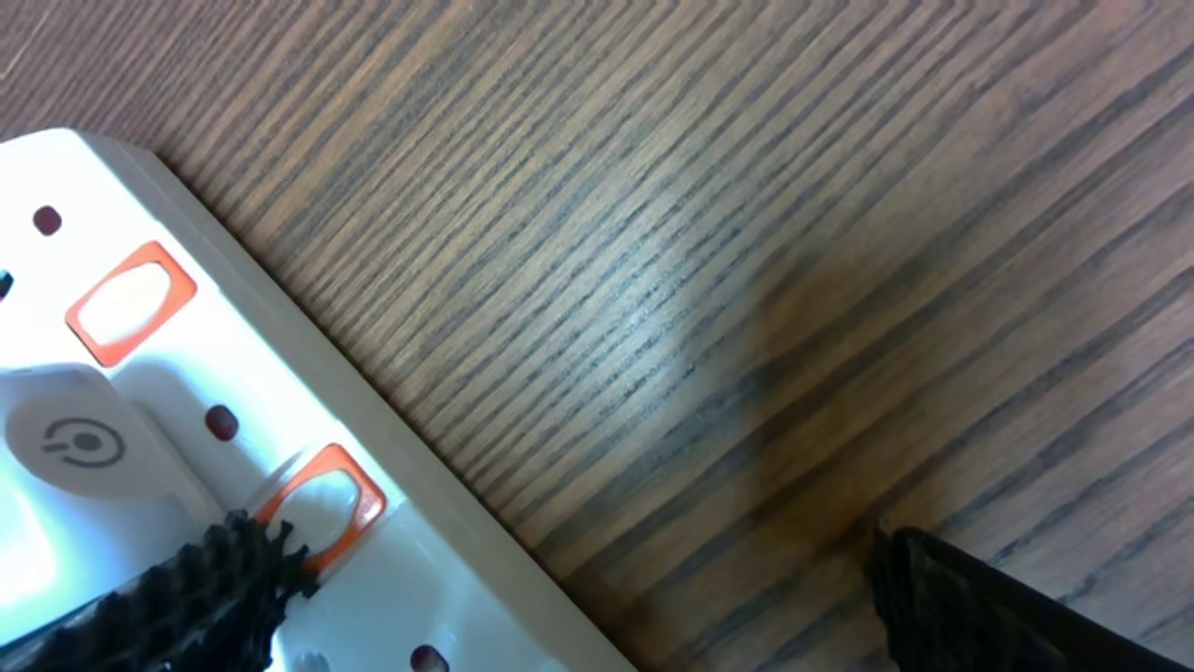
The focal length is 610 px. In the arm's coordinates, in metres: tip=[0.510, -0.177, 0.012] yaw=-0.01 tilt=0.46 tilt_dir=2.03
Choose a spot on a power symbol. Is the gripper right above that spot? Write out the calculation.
Power symbol: at (77, 443)
Spot straight below the gripper: (613, 517)
Offset right in the image ≈ -0.069 m
Offset up in the image ≈ 0.019 m
Image right, in the arm's axes = (cos(yaw), sin(yaw)) = (cos(-0.01), sin(-0.01)) = (1.000, -0.010)
Image up, in the arm's axes = (-sin(yaw), cos(yaw)) = (0.010, 1.000)
Move = offset right * image right + offset up * image up = -0.069 * (1.000, -0.010) + 0.019 * (0.010, 1.000) = (-0.069, 0.020) m
New position = tip + move = (0.510, -0.177) + (-0.069, 0.020) = (0.441, -0.157) m
Distance to move = sqrt((-0.069)^2 + 0.020^2) = 0.072 m
Lined up (within 0.02 m)? 0.072 >= 0.02, so no
